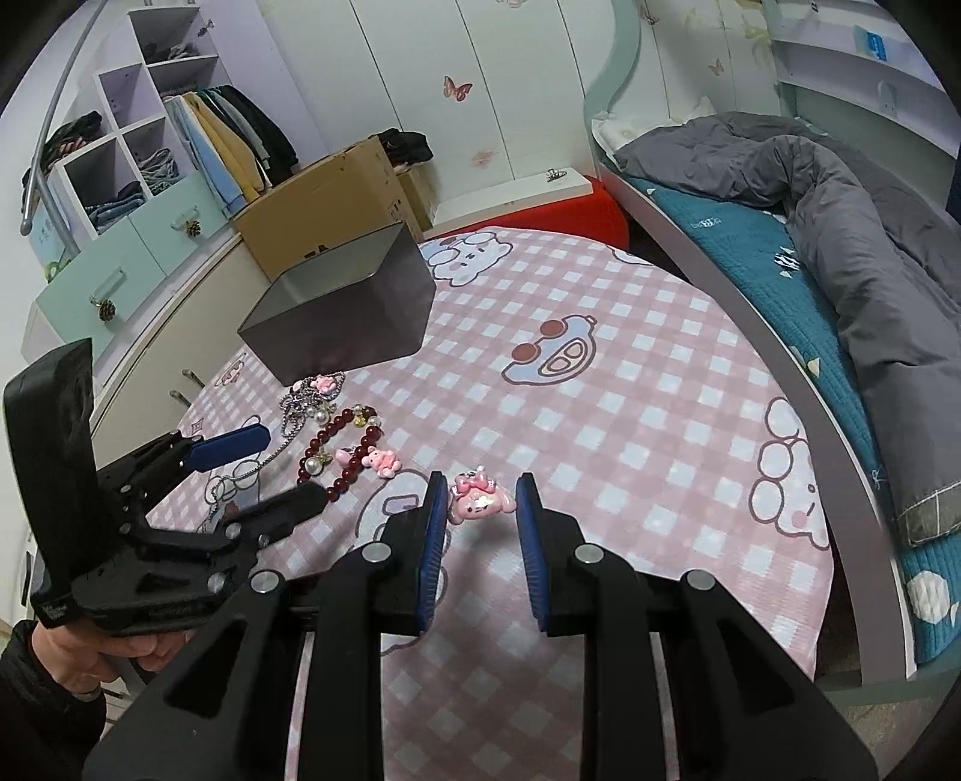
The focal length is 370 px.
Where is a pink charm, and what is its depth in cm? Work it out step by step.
Position in the image: (480, 497)
Edges: (474, 470), (484, 518)
Apparent size = √((484 - 474)² + (518 - 470)²) = 49 px
Actual size ≈ 1.8 cm
Depth = focal length × actual size / apparent size = 370 × 1.8 / 49 = 13.6 cm
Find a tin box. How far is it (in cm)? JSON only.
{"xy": [348, 321], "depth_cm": 24.1}
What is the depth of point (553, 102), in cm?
118.5
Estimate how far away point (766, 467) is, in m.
0.13
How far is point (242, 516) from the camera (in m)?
0.12
